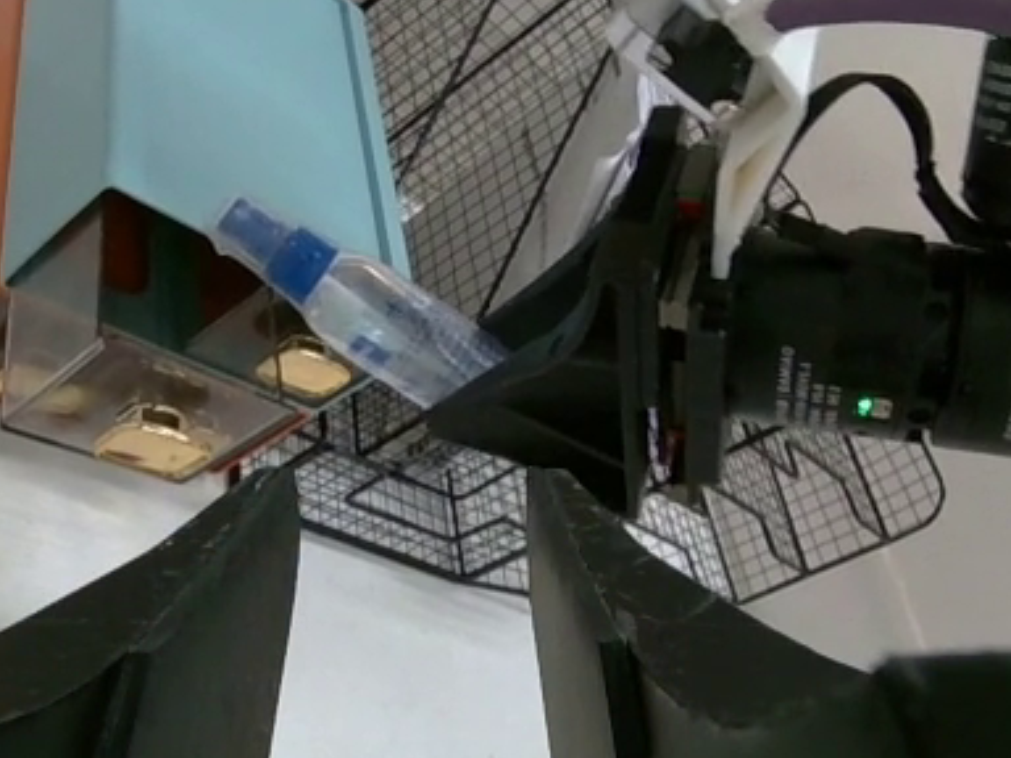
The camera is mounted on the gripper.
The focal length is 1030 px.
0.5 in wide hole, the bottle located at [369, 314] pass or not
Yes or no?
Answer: No.
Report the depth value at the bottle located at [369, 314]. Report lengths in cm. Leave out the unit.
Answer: 33.5
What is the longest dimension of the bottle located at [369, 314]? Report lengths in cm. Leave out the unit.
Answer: 9.7
